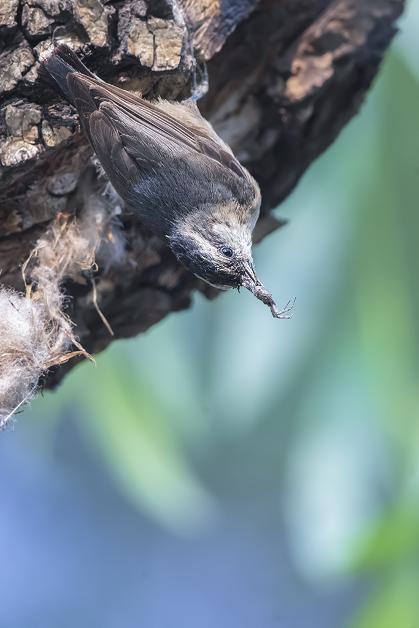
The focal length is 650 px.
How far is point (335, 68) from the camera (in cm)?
28.5
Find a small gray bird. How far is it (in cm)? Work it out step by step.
Location: (169, 175)
Edges: (56, 48), (290, 308)
Span in the image = sqrt((290 - 56)**2 + (308 - 48)**2) = 350 px
True span ~ 11.0 cm
Depth = focal length * true span / span in the image = 650 * 11.0 / 350 = 20.4 cm
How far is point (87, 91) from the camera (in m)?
0.198
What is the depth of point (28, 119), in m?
0.212
